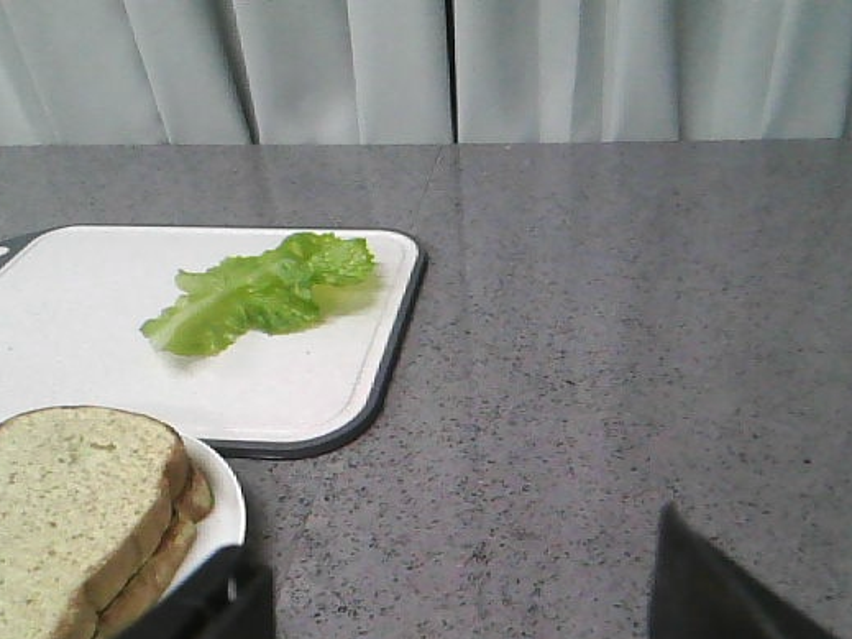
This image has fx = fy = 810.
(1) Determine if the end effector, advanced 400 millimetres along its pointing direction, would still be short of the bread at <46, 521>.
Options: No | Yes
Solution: No
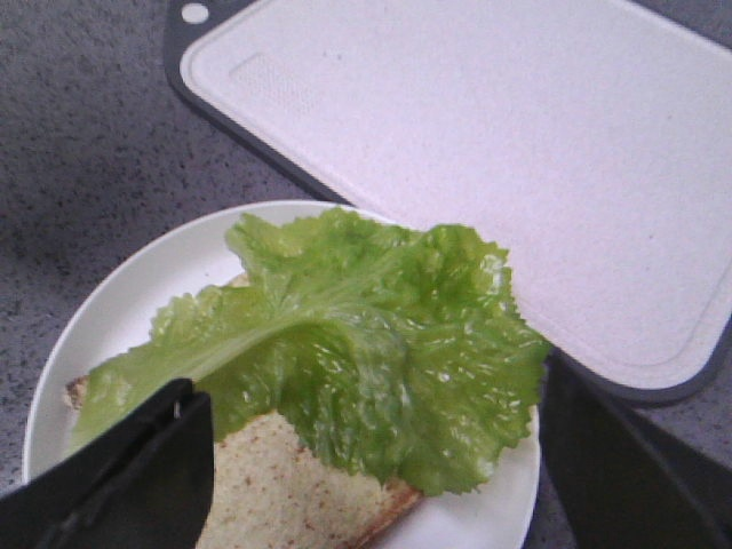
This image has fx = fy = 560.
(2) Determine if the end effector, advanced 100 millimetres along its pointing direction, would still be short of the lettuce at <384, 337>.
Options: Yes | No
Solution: No
